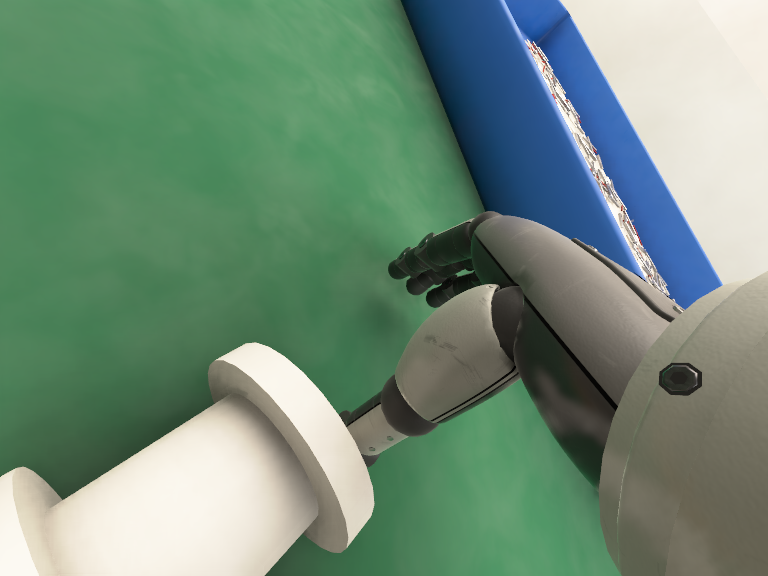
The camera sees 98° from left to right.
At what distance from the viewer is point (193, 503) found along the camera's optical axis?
69 millimetres

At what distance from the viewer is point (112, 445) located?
10.3 centimetres

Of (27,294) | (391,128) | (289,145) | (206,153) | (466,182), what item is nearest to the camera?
(27,294)

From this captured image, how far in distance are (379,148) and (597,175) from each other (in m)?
0.52

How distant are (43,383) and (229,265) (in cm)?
7.0

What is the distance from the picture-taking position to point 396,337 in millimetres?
192

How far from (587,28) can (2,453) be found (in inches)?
65.30

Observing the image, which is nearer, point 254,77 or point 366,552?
point 366,552

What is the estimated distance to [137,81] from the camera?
6.02 inches

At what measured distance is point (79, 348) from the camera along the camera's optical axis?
0.11 meters

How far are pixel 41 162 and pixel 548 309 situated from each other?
0.17 meters

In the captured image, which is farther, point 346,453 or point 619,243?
point 619,243

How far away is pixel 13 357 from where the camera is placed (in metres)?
0.10

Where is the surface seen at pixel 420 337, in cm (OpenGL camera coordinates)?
(0.9, -1.3, -8.5)

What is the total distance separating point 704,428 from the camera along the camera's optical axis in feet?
0.11

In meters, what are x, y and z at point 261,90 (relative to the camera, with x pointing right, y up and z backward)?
(-0.074, 0.119, -0.199)

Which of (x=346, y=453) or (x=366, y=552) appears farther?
(x=366, y=552)

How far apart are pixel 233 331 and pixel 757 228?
132.4cm

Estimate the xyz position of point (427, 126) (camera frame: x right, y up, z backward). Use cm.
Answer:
(4.1, 15.3, -31.4)

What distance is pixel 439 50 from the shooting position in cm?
34.6

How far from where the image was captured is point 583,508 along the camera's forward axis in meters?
0.24

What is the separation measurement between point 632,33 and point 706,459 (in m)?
1.55

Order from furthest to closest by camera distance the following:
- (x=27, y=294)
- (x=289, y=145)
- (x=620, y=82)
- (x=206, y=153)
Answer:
(x=620, y=82), (x=289, y=145), (x=206, y=153), (x=27, y=294)
